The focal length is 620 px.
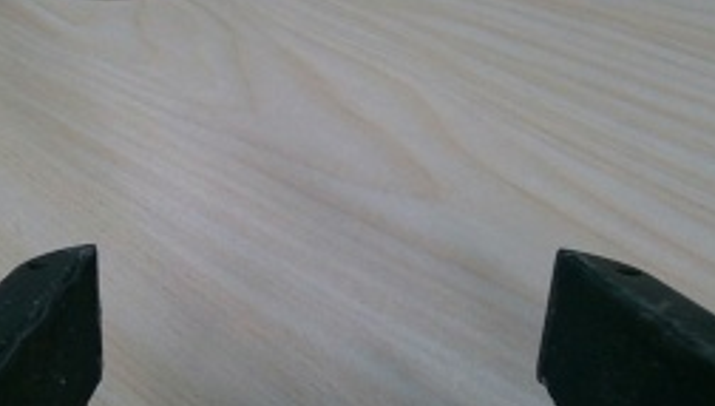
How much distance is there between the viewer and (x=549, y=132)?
17.1 cm

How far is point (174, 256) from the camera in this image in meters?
0.14

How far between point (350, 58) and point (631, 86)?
76mm

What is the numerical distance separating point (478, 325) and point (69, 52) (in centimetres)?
14.4

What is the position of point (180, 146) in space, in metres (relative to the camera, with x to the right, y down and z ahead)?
(-0.048, -0.015, 0.164)

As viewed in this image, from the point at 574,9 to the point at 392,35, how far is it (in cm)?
5.5

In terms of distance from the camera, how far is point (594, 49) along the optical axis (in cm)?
18.9

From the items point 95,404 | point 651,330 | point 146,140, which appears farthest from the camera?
point 146,140

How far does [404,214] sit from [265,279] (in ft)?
0.12

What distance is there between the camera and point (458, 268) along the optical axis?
0.478 feet

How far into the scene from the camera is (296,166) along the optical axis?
0.16 m

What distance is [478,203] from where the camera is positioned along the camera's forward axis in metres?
0.16

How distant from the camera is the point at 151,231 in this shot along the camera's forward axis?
0.15 metres

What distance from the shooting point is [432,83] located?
18.0 cm

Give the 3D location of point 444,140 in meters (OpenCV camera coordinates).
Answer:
(0.022, -0.016, 0.168)

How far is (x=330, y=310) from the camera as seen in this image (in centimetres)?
13.8

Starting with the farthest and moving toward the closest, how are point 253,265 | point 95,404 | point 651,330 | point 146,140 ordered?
point 146,140, point 253,265, point 95,404, point 651,330

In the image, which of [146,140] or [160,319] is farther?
[146,140]

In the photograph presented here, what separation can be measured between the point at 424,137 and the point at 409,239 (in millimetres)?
32

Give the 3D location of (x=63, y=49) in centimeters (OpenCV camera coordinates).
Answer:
(-9.2, -4.8, 18.4)

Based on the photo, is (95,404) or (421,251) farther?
(421,251)

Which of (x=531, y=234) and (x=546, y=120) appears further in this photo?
(x=546, y=120)

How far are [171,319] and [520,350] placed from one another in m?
0.08
